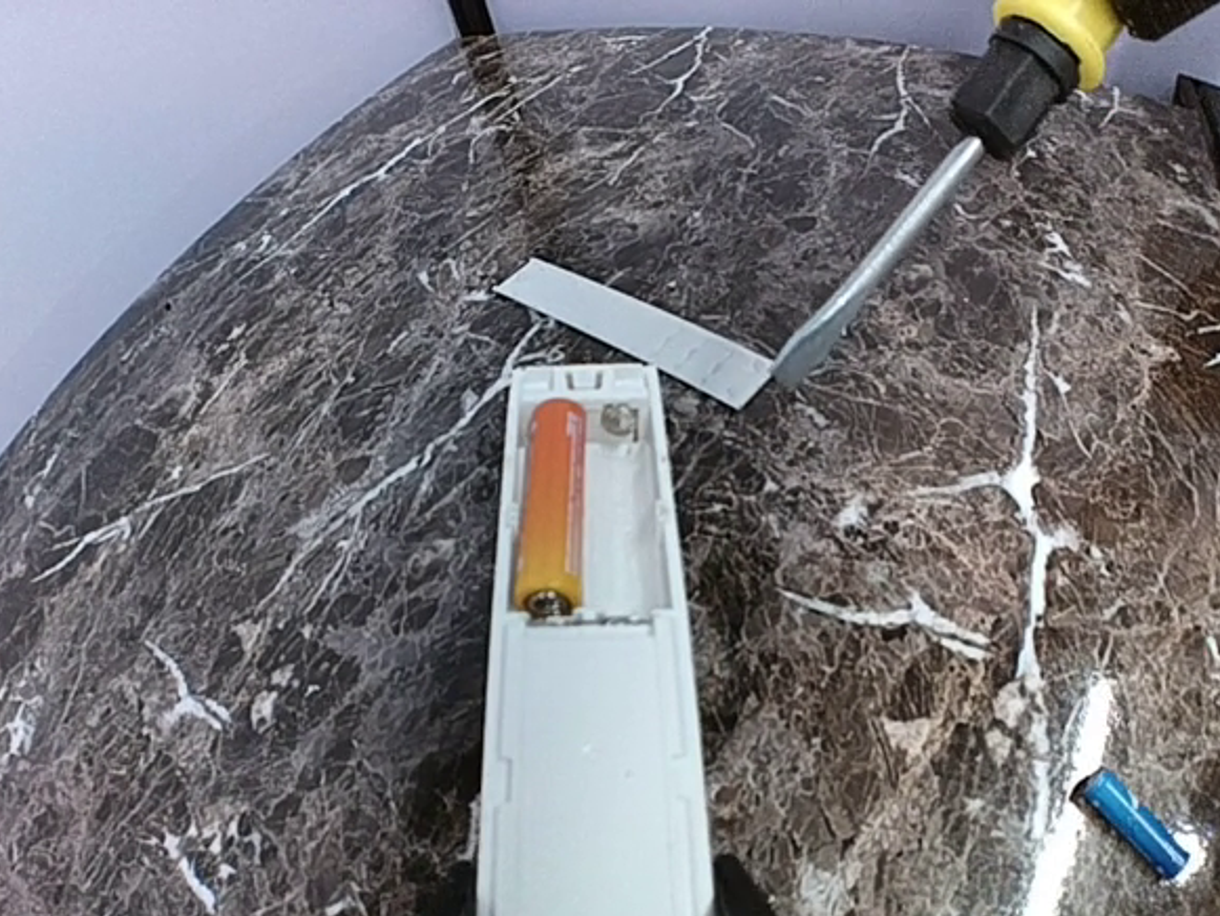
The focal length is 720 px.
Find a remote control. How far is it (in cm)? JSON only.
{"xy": [584, 713], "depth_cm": 9.3}
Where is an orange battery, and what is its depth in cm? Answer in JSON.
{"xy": [551, 509], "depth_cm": 11.5}
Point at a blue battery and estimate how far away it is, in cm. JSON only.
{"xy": [1139, 820], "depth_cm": 14.8}
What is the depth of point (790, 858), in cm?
18.0
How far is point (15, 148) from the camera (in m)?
0.373
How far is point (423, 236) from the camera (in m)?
0.407
